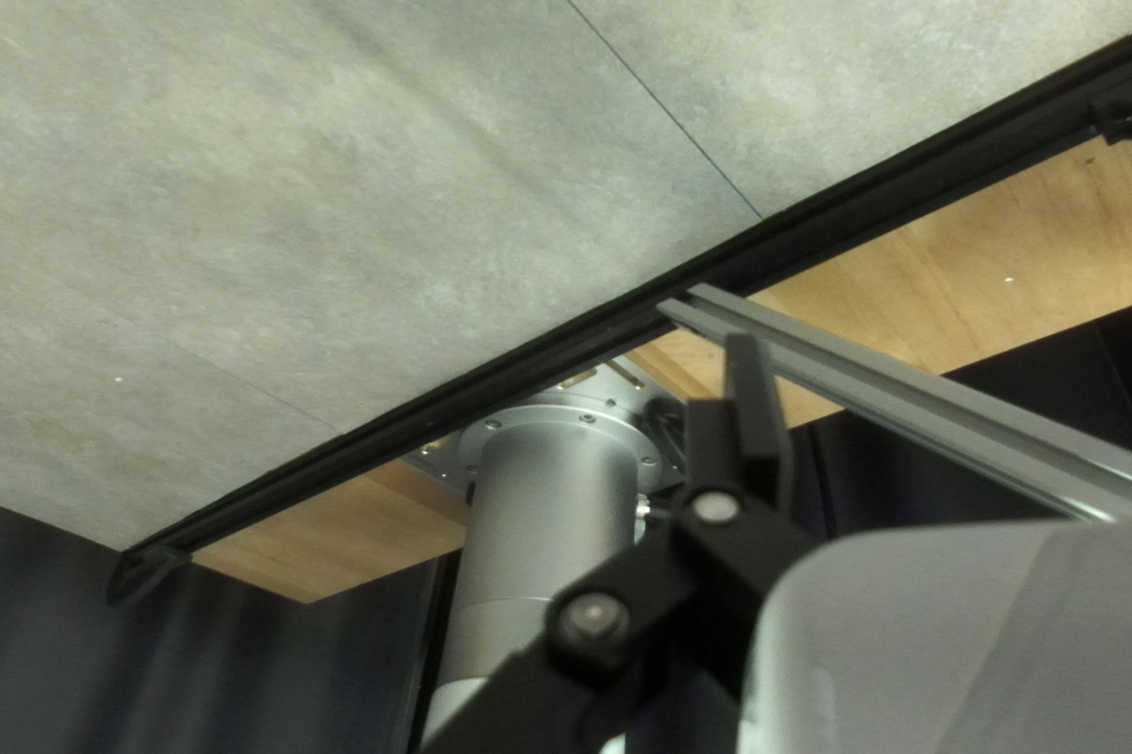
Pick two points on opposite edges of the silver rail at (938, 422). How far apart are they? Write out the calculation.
Physical span ≈ 2.2 cm
Edges: (929, 447), (955, 381)
Span in pixels = √((955 − 929)² + (447 − 381)²) = 71 px
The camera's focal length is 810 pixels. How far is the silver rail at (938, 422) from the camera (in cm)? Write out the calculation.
Depth = focal length × physical span ÷ span in pixels = 810 × 2.2 ÷ 71 = 25.1 cm
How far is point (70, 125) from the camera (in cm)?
33.1
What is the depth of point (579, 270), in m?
0.383
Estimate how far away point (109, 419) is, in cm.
50.5
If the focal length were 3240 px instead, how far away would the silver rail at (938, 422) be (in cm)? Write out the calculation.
Depth = focal length × physical span ÷ span in pixels = 3240 × 2.2 ÷ 71 = 100.4 cm
